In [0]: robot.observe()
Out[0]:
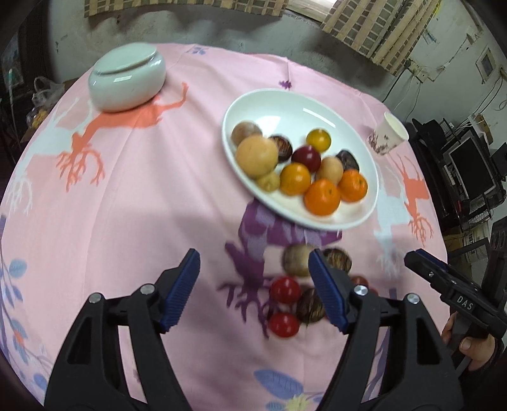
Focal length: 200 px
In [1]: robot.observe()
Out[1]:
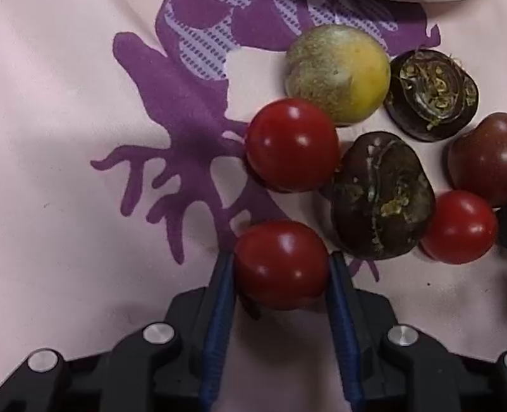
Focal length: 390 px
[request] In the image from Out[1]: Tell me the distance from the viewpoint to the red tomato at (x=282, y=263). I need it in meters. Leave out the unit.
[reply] 0.110
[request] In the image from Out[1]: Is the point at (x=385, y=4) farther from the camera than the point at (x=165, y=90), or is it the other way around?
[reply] point at (x=385, y=4)
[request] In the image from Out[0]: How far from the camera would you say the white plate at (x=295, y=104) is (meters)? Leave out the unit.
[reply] 0.314
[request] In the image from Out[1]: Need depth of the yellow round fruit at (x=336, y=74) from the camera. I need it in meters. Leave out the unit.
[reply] 0.125
